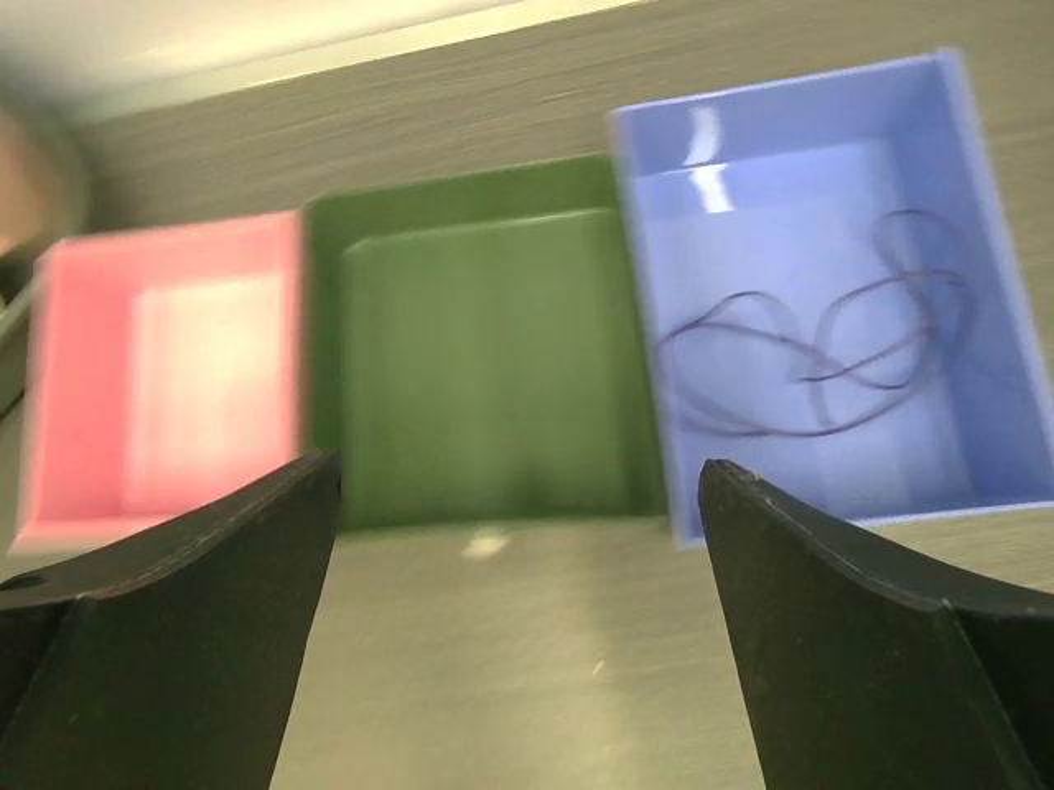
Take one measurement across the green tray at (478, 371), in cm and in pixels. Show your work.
Real size ~ 19.6 cm
Edge pixels: (443, 181), (494, 519)
Size in pixels = sqrt((494 - 443)**2 + (519 - 181)**2) = 342 px
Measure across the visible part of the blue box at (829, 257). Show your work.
Real size ~ 23.6 cm
Edge pixels: (802, 78), (871, 522)
Size in pixels = sqrt((871 - 802)**2 + (522 - 78)**2) = 449 px
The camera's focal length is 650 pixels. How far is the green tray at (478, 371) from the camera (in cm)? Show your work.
Distance from the camera = focal length * real size / size in pixels = 650 * 19.6 / 342 = 37.3 cm
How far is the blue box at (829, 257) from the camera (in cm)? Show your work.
Distance from the camera = focal length * real size / size in pixels = 650 * 23.6 / 449 = 34.2 cm
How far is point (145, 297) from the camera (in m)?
0.425
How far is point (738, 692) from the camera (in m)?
0.340
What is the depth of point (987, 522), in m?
0.339
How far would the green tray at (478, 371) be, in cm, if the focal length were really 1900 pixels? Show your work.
Distance from the camera = focal length * real size / size in pixels = 1900 * 19.6 / 342 = 108.9 cm
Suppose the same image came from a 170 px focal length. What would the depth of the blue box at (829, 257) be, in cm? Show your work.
Distance from the camera = focal length * real size / size in pixels = 170 * 23.6 / 449 = 8.9 cm
